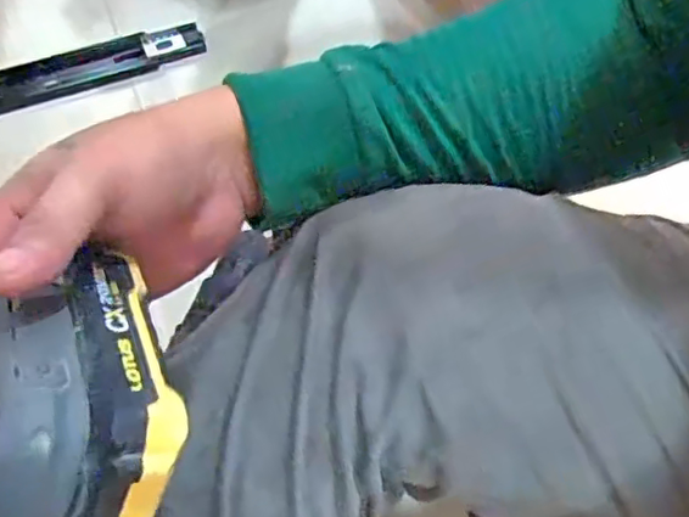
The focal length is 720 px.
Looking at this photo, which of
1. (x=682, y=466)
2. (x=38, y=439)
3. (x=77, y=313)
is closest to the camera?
(x=38, y=439)

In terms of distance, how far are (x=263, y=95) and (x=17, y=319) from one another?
0.14m

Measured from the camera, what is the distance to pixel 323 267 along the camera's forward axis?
0.32 m

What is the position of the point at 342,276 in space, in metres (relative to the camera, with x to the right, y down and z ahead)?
(-0.001, 0.008, 0.311)

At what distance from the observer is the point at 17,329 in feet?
0.80

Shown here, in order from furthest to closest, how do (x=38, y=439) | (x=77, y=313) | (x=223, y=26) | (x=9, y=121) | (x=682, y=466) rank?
(x=223, y=26)
(x=9, y=121)
(x=682, y=466)
(x=77, y=313)
(x=38, y=439)

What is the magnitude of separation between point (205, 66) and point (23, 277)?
48.7 cm

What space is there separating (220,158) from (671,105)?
20.1 cm

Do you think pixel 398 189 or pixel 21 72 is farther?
pixel 21 72

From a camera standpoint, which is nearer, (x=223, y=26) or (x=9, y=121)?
(x=9, y=121)

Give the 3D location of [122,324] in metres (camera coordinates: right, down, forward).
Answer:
(-0.082, 0.024, 0.260)

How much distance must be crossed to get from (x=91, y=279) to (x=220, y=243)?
6.7 centimetres

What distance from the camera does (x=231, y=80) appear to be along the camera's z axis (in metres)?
0.33

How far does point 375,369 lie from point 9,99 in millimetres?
483

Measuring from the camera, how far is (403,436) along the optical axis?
0.30 metres

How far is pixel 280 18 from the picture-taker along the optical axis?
0.71 meters

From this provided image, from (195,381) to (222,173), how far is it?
97 mm

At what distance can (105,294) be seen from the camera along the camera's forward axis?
0.27 meters

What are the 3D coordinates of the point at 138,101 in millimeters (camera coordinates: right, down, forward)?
(-193, -147, 660)

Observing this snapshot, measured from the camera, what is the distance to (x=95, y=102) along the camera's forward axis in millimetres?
644

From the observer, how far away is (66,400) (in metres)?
0.23

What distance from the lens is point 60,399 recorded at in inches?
8.92

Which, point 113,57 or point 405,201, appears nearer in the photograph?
point 405,201
